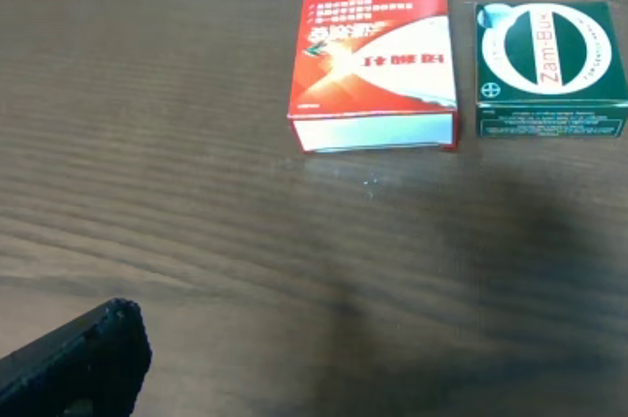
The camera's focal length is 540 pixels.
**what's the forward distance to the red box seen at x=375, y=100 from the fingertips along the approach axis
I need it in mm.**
139 millimetres.

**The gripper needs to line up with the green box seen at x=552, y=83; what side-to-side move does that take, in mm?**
Right: 70 millimetres.

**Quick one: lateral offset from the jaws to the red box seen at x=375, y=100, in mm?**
Left: 5 millimetres.

